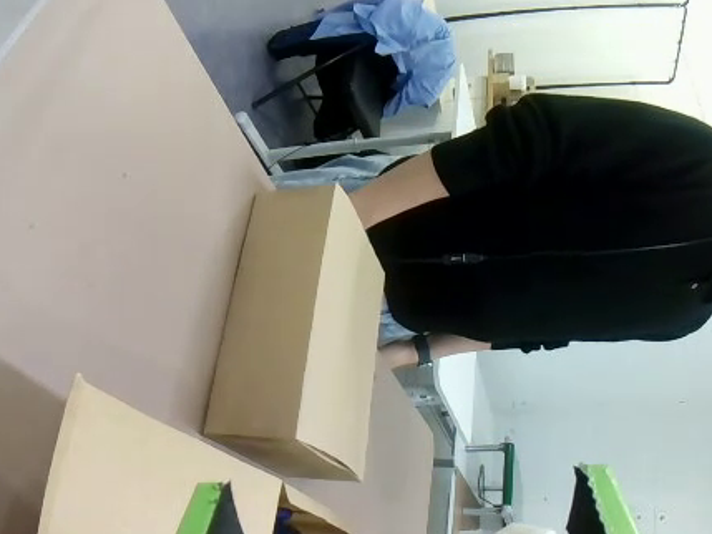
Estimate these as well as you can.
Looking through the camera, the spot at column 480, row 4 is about 3.4 meters away.
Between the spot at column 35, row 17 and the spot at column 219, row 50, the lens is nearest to the spot at column 35, row 17.
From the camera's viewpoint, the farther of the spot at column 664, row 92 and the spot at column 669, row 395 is the spot at column 669, row 395.
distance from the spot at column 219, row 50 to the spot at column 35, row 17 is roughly 1.7 meters
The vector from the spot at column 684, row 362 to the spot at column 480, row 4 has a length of 2.8 meters.
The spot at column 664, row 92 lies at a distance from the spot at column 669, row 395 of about 2.3 meters.
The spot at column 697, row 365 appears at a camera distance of 3.8 meters.
